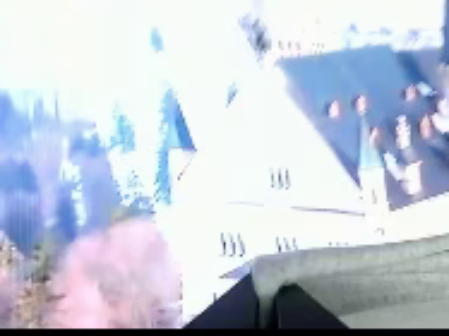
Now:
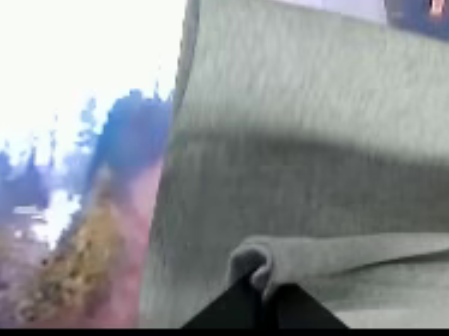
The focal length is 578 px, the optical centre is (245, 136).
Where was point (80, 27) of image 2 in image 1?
[145, 107]
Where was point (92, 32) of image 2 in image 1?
[152, 109]
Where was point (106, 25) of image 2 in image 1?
[159, 104]
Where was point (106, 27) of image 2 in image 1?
[159, 105]
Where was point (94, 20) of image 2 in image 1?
[152, 103]
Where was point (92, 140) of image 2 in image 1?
[158, 169]
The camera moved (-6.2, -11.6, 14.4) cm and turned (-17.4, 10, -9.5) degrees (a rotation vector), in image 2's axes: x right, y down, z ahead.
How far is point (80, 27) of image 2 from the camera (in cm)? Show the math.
Match in image 1: (145, 107)
Lens distortion: small
Without the rotation = (145, 107) rotated by (17.4, -10, 9.5) degrees = (48, -111)
Disparity in y = -111 - 27 = -138 px
Pixels from centre = -111 - 136 = -247 px
Depth = (focal length * move down - pixels from centre * move ahead) / disparity = (578 * (-11.6) - (-247) * 14.4) / (-138) = (-6704.8 - (-3556.8)) / (-138) = -3148 / (-138) = 22.8 cm
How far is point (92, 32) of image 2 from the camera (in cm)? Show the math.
Match in image 1: (152, 109)
Lens distortion: small
Without the rotation = (152, 109) rotated by (17.4, -10, 9.5) degrees = (56, -107)
Disparity in y = -107 - 32 = -139 px
Pixels from centre = -107 - 136 = -243 px
Depth = (focal length * move down - pixels from centre * move ahead) / disparity = (578 * (-11.6) - (-243) * 14.4) / (-139) = (-6704.8 - (-3499.2)) / (-139) = -3205.6 / (-139) = 23.1 cm
